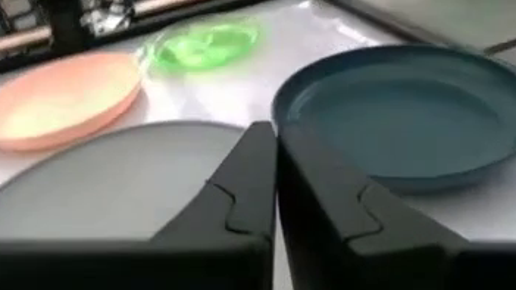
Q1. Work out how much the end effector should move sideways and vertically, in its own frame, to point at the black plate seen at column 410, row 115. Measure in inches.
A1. right 5.7; down 4.6

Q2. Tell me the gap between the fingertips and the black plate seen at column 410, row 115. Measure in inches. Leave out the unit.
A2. 12.8

